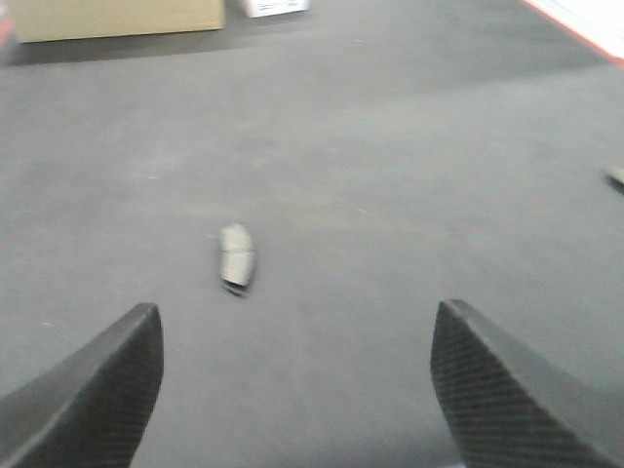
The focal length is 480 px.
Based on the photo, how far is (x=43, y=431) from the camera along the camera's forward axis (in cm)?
6.7

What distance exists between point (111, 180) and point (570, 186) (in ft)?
2.133

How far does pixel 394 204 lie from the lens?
0.653m

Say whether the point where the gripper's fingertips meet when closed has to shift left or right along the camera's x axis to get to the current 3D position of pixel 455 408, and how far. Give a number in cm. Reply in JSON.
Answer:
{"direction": "right", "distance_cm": 3.4}

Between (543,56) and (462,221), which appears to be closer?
(462,221)

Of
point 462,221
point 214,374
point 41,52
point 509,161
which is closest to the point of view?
point 214,374

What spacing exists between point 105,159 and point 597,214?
2.297 ft

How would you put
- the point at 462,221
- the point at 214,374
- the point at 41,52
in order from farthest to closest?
the point at 41,52
the point at 462,221
the point at 214,374

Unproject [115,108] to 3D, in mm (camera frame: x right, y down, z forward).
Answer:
(-330, -186, 866)

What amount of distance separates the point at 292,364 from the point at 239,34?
33.04 inches

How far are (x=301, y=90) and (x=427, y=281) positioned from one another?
1.585ft

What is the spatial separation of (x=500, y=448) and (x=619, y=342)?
49.9cm

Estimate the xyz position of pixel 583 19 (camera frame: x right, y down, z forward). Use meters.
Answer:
(0.620, -0.423, 1.059)

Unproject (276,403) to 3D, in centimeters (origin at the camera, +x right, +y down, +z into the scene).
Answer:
(-2.2, 17.8, 45.1)

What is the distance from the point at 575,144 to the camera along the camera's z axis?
0.740 m

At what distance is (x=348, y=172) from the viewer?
2.326ft

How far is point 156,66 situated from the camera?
987mm

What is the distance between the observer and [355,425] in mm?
434

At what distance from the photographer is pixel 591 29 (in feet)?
3.412

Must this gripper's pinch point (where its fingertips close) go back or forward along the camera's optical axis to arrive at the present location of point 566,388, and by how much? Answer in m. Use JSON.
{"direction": "back", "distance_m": 0.040}

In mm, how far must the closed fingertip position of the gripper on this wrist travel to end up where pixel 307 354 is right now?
384

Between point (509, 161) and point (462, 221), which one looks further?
point (509, 161)

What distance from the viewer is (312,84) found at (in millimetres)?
913

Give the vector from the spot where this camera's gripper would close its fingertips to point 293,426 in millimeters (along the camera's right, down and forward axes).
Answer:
(-6, 163, 314)

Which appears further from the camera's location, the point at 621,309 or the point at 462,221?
the point at 462,221

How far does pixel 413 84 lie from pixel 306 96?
20.3 centimetres

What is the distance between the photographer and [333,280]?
558mm
